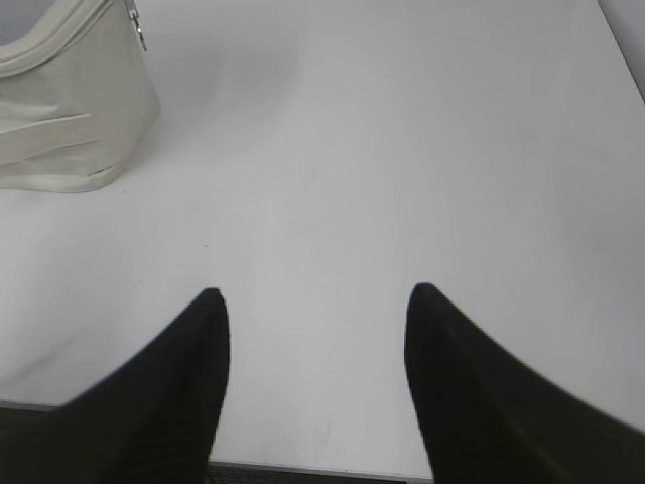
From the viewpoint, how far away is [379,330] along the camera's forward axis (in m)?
0.363

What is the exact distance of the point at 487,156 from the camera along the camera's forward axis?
45.9 cm

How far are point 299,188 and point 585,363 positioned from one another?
259 millimetres

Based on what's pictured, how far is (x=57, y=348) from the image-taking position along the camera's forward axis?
36.0 centimetres

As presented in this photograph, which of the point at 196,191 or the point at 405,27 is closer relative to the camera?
the point at 196,191

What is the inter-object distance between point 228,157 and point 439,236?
0.678 ft

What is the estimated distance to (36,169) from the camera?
1.348 feet

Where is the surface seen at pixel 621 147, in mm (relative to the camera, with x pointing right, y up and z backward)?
(276, 71, -464)

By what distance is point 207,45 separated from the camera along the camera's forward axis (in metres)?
0.560

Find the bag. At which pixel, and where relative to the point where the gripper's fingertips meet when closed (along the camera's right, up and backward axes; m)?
(60,111), offset (-0.187, 0.105, -0.234)

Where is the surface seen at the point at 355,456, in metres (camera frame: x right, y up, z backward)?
(0.020, -0.148, -0.317)

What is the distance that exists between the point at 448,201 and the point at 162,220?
247 mm

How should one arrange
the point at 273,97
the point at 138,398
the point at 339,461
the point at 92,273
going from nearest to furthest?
the point at 138,398
the point at 339,461
the point at 92,273
the point at 273,97

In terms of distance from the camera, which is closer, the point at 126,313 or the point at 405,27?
the point at 126,313

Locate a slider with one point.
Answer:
[137, 27]

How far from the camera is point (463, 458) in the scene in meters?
0.083

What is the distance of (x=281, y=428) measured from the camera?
0.326 meters

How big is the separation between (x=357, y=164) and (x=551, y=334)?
0.212 m

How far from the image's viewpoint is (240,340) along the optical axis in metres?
0.361
